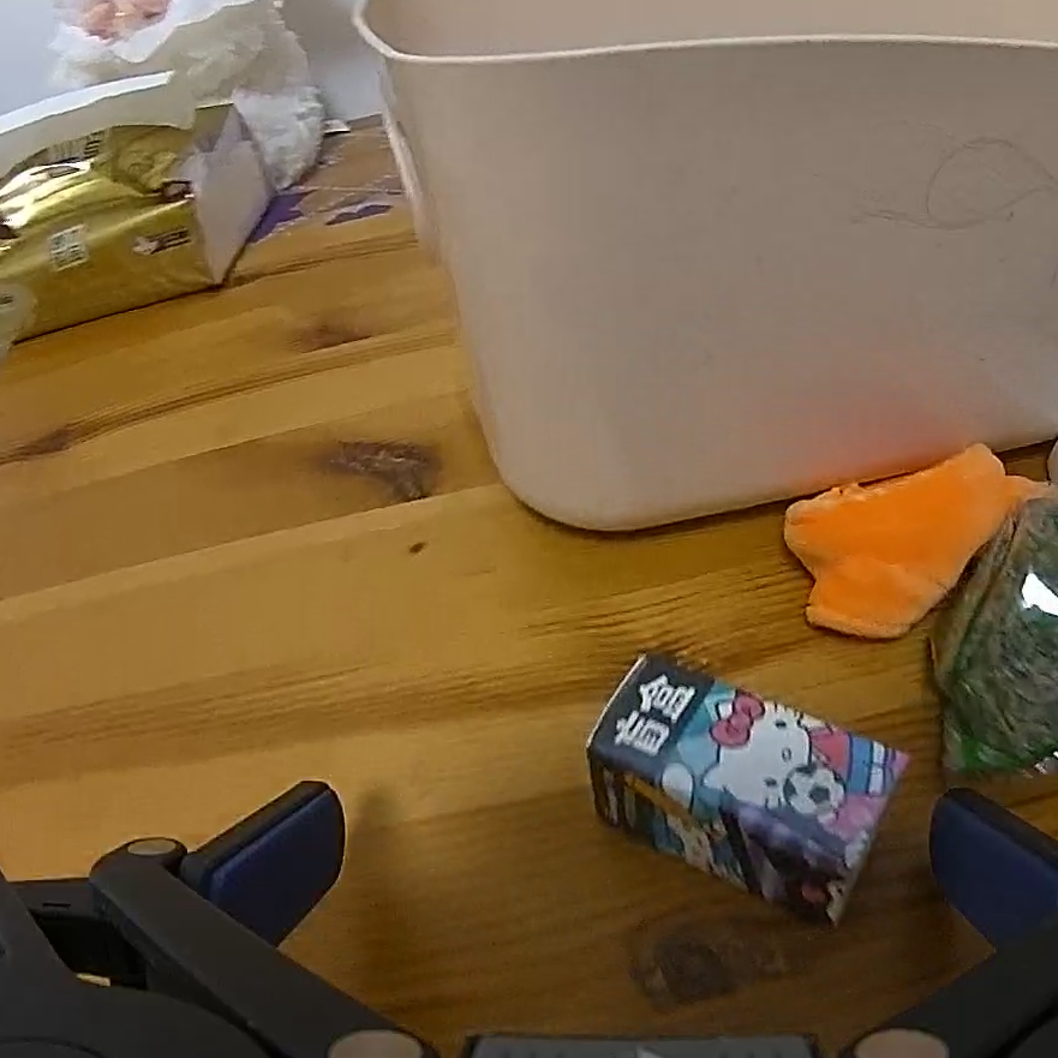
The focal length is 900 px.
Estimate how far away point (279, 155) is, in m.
0.398
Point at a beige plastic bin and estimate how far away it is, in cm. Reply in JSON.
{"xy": [880, 276], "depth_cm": 16.1}
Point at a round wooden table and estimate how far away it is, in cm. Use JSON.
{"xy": [220, 578], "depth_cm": 21.4}
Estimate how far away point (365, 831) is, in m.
0.162
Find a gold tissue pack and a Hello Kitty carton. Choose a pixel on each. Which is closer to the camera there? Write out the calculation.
Gold tissue pack: at (88, 238), depth ≈ 30.6 cm
Hello Kitty carton: at (742, 785), depth ≈ 13.9 cm
Compare the depths: 13.9 < 30.6
Closer: Hello Kitty carton
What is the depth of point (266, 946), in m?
0.074
